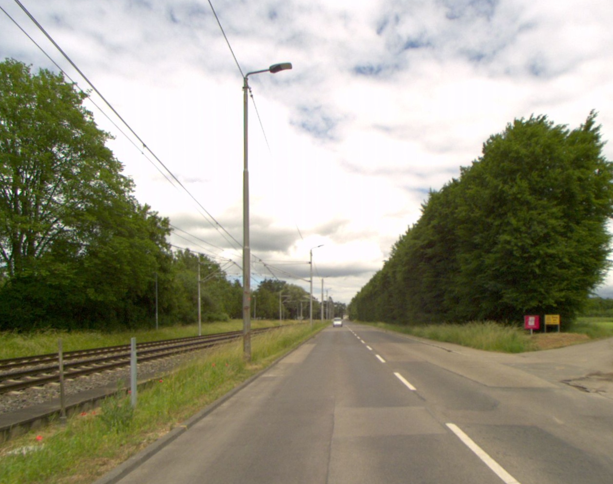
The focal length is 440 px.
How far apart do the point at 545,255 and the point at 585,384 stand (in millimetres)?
13489

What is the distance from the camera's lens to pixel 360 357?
16919 millimetres

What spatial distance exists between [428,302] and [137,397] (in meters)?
31.4

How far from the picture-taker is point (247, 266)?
13350 mm

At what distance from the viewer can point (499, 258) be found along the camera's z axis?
23.5 meters

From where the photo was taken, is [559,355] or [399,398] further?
[559,355]

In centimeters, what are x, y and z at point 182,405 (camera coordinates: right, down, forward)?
(-221, 295, 772)

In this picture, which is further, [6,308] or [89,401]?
[6,308]

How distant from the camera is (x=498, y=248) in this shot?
76.5 feet

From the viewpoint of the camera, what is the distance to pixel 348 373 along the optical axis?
12.2 meters

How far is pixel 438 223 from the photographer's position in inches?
1304

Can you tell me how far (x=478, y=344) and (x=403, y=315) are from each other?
1593 inches

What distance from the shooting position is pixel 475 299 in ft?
92.8

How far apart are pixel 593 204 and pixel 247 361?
69.2ft

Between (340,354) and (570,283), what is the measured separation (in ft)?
42.3

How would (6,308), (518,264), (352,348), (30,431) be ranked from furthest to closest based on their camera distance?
(6,308), (518,264), (352,348), (30,431)

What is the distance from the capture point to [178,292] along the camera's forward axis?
59.0 metres

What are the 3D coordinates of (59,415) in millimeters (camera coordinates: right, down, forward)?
(-4434, 3135, 7872)

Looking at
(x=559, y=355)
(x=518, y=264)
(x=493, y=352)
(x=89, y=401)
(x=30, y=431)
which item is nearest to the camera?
(x=30, y=431)

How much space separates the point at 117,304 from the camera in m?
40.5

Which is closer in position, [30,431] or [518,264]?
[30,431]

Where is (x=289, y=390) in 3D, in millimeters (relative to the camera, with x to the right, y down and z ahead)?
(-370, 3472, 9937)

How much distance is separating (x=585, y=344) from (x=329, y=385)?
15215 mm
